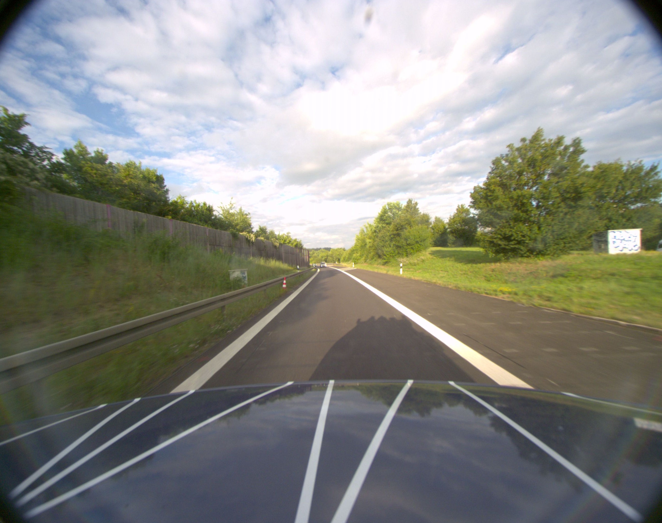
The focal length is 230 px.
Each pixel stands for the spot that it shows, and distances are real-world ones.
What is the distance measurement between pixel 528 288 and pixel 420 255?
66.8ft

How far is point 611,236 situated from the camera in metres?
13.9

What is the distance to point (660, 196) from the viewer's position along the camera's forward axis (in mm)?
16647

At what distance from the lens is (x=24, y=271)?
5675 mm

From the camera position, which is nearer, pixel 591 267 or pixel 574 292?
pixel 574 292

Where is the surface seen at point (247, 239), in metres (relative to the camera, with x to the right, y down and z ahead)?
(-9.80, -2.86, 26.71)

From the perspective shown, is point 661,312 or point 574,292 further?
point 574,292

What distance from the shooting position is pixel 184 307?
8.08 metres

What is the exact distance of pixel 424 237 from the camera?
3094cm

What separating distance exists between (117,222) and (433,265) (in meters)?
24.0

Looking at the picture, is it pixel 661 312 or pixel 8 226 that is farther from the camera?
pixel 8 226

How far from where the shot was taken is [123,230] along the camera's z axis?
1277 cm

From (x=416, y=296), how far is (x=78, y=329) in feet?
34.2

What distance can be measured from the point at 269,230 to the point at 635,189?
44.9 metres

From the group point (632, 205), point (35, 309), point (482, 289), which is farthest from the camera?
point (632, 205)

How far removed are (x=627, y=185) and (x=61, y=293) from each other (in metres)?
30.7

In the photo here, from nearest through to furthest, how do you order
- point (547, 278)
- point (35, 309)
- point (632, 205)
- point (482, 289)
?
point (35, 309) < point (482, 289) < point (547, 278) < point (632, 205)

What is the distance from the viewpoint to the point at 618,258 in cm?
1221

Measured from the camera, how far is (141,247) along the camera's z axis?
446 inches

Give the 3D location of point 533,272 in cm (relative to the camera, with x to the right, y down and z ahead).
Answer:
(1107, 43, 1282)

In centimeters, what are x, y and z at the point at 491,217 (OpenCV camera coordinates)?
(949, -276, 1384)

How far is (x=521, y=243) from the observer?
13181 mm

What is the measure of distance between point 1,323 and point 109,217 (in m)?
9.95
